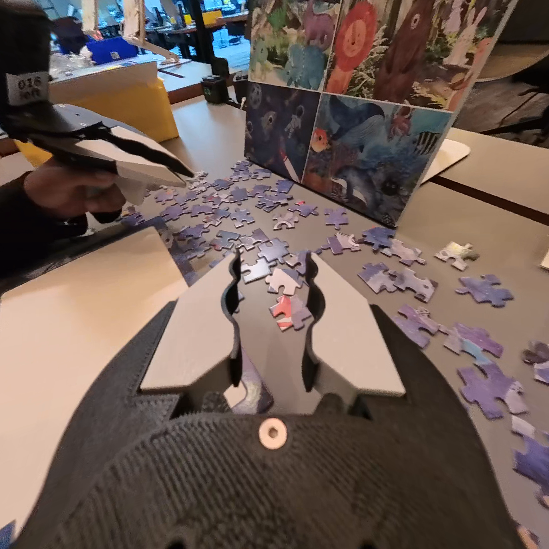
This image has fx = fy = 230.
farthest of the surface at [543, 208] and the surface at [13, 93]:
The surface at [543, 208].
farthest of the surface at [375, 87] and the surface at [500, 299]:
The surface at [375, 87].
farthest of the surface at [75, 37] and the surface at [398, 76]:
The surface at [75, 37].
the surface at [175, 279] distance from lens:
25.7 cm.
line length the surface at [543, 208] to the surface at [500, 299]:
15.9 cm.
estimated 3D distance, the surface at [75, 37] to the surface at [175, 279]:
291.6 cm.
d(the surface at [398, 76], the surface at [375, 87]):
2.2 cm.
